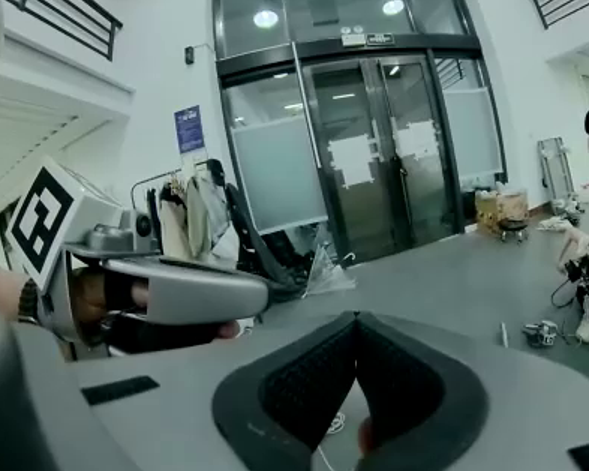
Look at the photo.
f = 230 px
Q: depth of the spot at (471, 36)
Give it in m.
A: 1.740 m or so.
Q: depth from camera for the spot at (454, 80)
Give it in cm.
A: Roughly 205.0 cm from the viewpoint.
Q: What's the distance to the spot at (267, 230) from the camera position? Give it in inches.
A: Approximately 106.6 in.
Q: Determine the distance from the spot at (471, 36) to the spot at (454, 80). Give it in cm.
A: Approximately 77.4 cm.
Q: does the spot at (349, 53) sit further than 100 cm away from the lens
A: yes
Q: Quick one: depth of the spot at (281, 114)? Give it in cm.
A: The depth is 237.4 cm.
